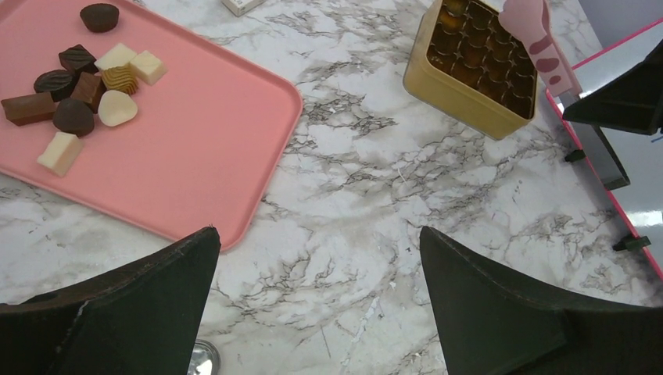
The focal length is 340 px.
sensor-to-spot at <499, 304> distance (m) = 0.080
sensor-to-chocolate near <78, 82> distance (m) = 0.323
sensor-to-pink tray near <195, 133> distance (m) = 0.358
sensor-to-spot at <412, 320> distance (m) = 0.372
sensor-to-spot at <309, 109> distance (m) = 0.417
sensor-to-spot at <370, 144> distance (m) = 0.430
